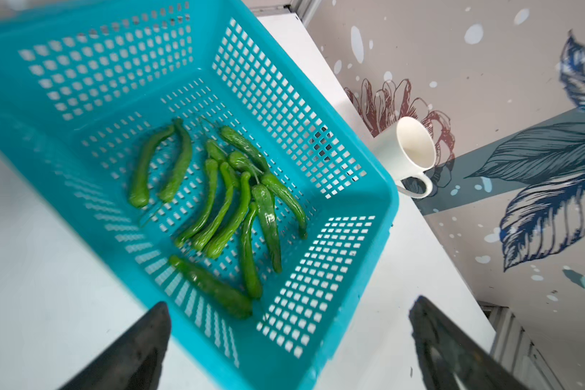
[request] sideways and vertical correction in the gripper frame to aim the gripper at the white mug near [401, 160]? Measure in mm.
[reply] Right 165 mm; down 50 mm
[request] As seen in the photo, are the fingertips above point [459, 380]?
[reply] Yes
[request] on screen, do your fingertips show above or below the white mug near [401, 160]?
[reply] Below
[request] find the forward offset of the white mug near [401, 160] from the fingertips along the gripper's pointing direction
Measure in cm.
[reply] 25.5 cm
